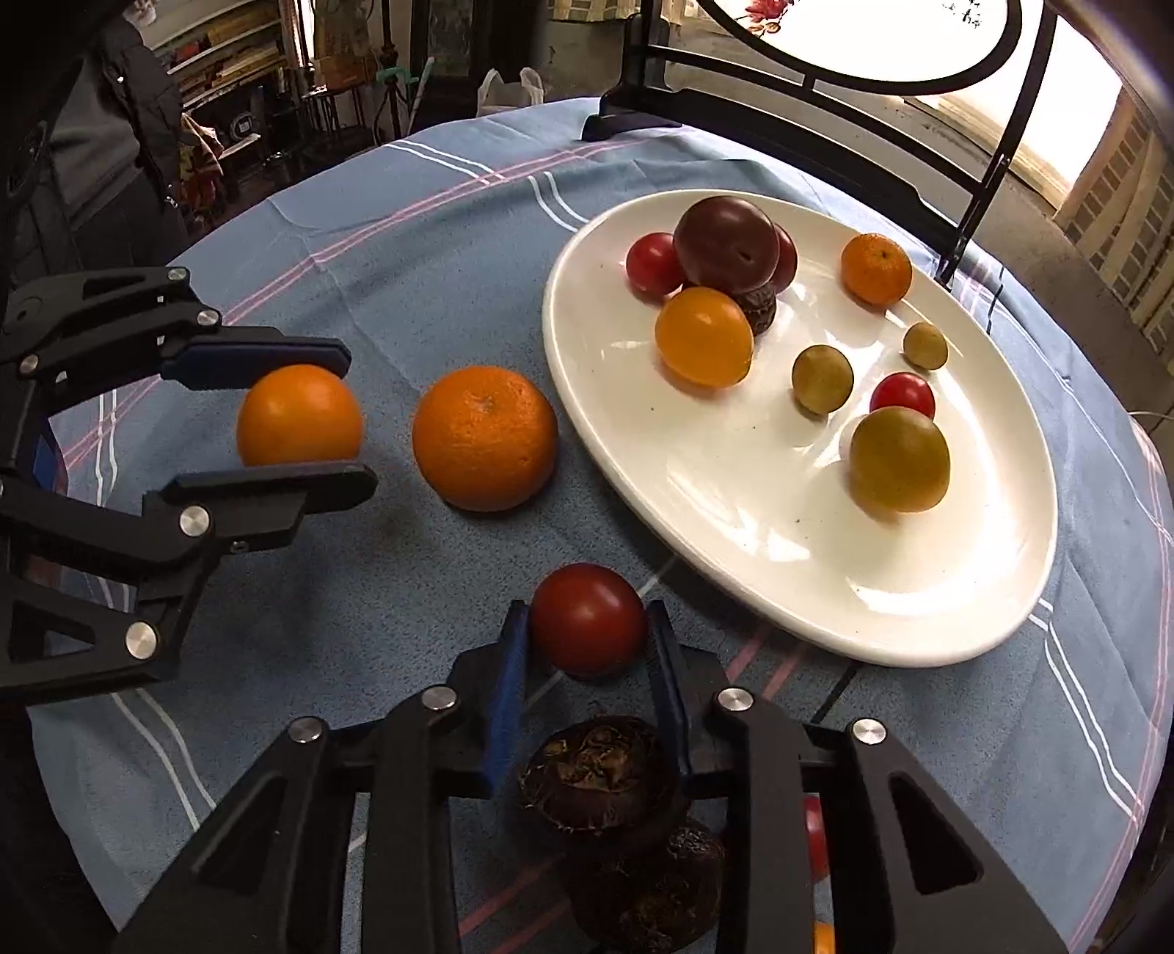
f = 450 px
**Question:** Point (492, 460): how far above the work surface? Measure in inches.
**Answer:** ~1.2 in

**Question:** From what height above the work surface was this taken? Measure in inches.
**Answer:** ~5.2 in

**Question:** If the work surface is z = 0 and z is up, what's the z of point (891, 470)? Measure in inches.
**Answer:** ~1.2 in

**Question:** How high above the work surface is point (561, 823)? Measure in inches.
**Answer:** ~1.3 in

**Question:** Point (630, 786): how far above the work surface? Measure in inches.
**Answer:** ~1.3 in

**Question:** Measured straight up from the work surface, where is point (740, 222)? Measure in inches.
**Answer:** ~2.5 in

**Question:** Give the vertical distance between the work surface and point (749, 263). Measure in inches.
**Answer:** ~2.0 in

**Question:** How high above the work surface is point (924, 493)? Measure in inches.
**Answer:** ~1.3 in

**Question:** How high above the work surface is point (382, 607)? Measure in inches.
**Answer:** ~0.0 in

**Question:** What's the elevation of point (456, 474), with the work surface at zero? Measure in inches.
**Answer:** ~1.0 in

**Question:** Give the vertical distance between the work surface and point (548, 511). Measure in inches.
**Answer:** ~0.0 in

